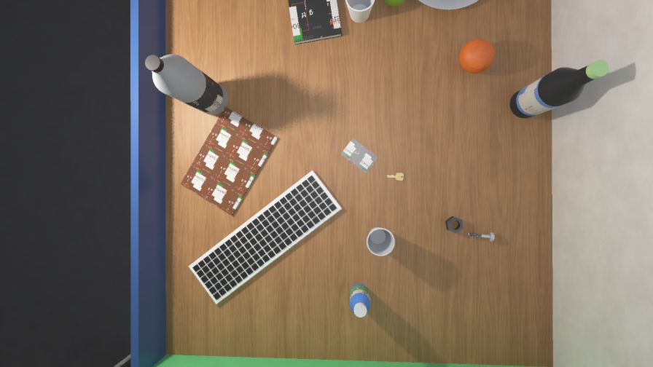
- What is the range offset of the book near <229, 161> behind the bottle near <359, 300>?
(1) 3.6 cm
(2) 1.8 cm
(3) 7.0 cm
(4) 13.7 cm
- 4
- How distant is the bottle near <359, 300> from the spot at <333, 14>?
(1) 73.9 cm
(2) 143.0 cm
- 1
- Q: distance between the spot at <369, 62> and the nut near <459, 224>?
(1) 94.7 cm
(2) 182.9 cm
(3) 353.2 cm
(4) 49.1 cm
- 4
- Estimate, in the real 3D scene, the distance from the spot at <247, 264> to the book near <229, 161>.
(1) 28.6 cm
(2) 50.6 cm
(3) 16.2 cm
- 1
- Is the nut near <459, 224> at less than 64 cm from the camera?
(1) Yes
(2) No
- 2
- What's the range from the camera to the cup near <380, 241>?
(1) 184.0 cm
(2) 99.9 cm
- 2
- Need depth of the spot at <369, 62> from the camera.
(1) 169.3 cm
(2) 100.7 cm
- 2
